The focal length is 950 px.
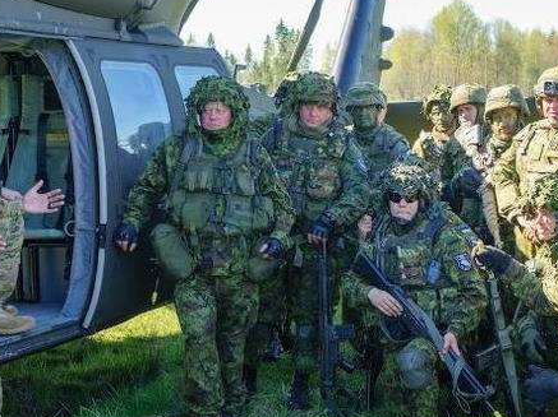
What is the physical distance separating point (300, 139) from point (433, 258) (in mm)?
1331

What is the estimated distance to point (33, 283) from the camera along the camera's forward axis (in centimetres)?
594

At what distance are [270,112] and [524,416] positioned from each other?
3.33 metres

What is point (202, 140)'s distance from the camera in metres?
5.45

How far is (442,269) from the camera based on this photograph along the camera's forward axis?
518 cm

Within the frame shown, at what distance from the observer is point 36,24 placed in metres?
5.17

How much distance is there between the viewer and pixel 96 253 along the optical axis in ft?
17.3

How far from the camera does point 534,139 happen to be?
6530mm

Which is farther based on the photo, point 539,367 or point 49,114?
point 49,114

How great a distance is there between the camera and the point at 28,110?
6.19 meters

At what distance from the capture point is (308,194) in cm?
596

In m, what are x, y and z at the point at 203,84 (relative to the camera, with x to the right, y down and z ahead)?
(-0.43, -0.71, 5.43)

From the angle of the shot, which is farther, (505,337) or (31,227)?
(31,227)

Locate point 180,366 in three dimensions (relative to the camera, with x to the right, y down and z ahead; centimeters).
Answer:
(-69, 111, 670)

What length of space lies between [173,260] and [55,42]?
1.39 m

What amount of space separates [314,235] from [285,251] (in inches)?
10.8

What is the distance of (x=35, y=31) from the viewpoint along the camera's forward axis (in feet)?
16.8

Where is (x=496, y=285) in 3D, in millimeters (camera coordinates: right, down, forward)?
(1208, 426, 5281)

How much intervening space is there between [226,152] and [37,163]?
1469 millimetres

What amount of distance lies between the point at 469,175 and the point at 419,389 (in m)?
2.60

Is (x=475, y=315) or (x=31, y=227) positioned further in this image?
(x=31, y=227)
